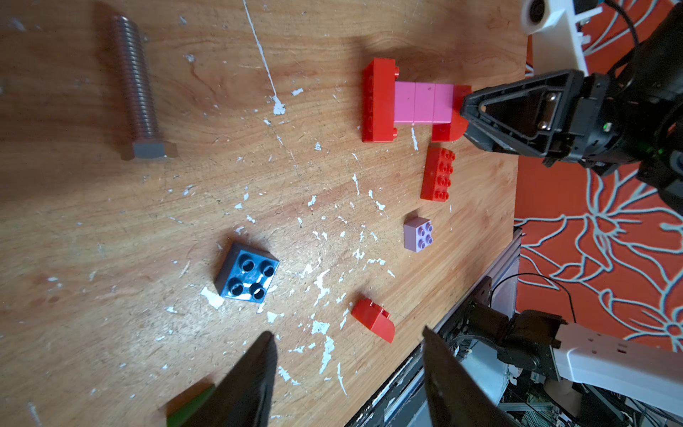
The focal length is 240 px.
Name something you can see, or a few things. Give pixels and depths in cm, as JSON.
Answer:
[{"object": "grey bolt", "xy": [136, 84], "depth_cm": 12.2}]

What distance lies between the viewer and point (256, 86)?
0.558ft

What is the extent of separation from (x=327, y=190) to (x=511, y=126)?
194mm

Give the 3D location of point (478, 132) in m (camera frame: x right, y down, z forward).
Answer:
(0.151, -0.079, 0.270)

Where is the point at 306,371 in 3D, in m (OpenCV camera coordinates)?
(-0.039, 0.154, 0.240)

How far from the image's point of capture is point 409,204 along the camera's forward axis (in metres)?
0.308

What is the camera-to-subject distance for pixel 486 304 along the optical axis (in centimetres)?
54.1

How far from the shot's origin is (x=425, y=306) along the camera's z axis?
0.375 m

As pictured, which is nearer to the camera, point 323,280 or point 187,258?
point 187,258

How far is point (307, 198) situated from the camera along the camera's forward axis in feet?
0.689

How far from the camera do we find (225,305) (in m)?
0.180

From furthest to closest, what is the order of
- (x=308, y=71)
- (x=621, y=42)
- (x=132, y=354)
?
(x=621, y=42)
(x=308, y=71)
(x=132, y=354)

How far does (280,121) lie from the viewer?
0.185m

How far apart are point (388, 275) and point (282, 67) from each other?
0.786 feet

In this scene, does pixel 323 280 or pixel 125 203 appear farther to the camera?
pixel 323 280

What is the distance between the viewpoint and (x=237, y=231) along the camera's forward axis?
0.177m

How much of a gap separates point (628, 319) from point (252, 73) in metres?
0.879

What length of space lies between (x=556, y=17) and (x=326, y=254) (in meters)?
0.289
